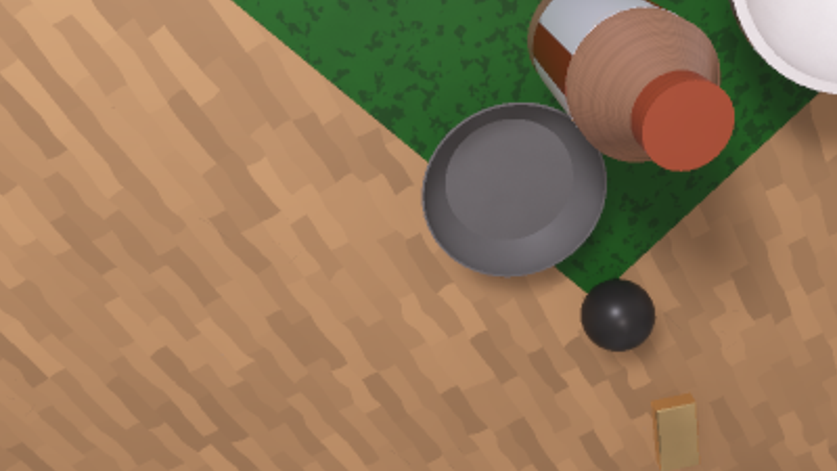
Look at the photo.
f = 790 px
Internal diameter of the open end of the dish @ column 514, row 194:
9.0cm
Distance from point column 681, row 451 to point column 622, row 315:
13.3cm
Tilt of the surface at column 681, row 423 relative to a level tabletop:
0°
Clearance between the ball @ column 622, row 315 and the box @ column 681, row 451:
6.3cm
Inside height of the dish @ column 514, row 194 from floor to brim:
1.7cm
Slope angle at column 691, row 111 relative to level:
0°
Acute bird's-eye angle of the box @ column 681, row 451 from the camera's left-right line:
78°
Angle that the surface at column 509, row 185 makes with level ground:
0°
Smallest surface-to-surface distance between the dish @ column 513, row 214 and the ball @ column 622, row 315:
2.9cm
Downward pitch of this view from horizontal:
65°
